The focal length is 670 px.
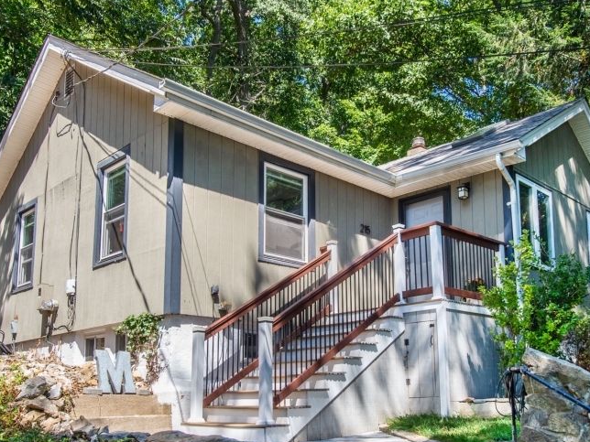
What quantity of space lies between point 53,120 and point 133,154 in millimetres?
3449

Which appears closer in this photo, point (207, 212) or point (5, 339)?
point (207, 212)

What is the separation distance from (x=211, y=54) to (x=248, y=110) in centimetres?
261

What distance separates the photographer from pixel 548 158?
11930 millimetres

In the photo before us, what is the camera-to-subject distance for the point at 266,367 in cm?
709

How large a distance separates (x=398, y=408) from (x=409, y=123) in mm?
16283

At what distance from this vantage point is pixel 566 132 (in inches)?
502

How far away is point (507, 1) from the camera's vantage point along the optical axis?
22.5 meters

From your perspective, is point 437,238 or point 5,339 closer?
point 437,238

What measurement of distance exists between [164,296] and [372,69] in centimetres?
1681

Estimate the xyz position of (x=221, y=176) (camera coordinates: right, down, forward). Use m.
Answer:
(-1.04, -0.63, 9.42)

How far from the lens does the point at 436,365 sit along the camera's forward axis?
331 inches

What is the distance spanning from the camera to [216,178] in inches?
368

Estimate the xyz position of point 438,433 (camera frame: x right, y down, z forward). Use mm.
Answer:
(1526, 2263, 7023)

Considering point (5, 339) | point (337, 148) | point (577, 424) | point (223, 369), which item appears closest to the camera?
point (577, 424)

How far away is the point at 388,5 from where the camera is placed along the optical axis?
21.7 m

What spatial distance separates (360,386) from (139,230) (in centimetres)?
376

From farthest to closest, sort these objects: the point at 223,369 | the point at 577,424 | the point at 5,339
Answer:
the point at 5,339 → the point at 223,369 → the point at 577,424

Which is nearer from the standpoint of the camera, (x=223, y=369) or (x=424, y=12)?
(x=223, y=369)

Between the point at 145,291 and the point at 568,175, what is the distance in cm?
833

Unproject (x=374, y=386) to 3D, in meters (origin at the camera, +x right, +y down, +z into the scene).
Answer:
(0.97, 2.03, 8.10)

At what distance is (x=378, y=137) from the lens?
2361 cm

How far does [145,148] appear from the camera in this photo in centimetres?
948
